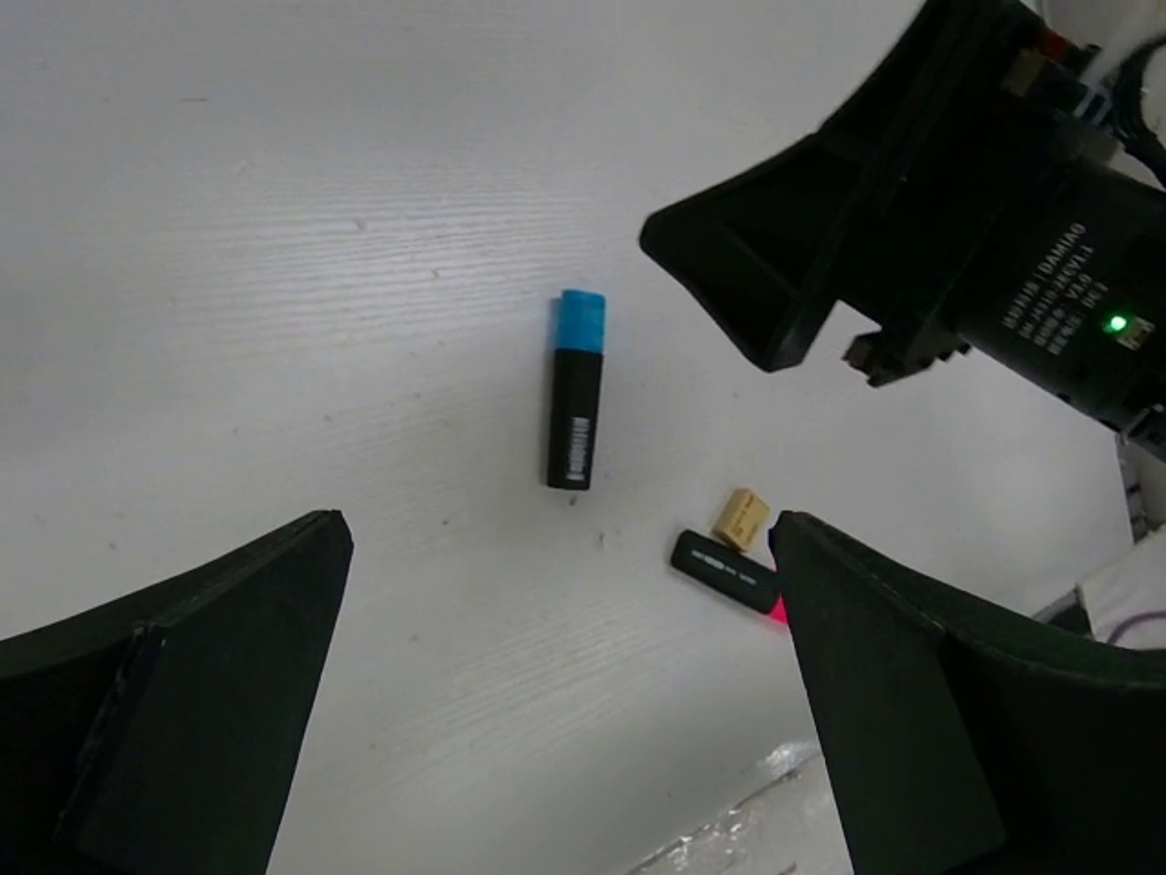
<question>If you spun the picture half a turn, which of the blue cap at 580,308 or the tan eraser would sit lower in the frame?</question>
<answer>the blue cap</answer>
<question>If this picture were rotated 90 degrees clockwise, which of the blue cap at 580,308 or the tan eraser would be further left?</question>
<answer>the tan eraser</answer>
